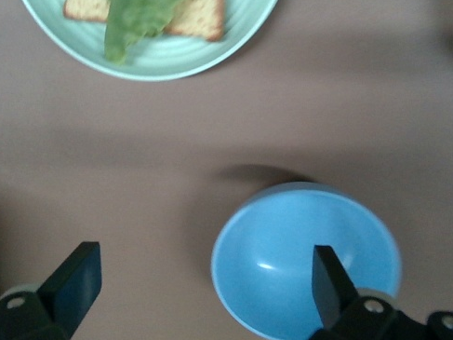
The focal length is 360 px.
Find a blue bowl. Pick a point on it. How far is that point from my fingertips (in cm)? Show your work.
Where the fingertips would meet: at (207, 264), depth ≈ 16.4 cm
Blue bowl: at (260, 264), depth ≈ 31.5 cm
Forward = object depth − fingertip depth = 31.5 − 16.4 = 15.1 cm
Right of the fingertips ≈ 3.7 cm
Down from the fingertips ≈ 5.7 cm
Total distance = √(forward² + right² + down²) = √(15.1² + 3.7² + 5.7²) = 16.6 cm
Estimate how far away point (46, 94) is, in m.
0.302
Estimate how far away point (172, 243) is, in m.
0.332
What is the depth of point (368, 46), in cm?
26.8
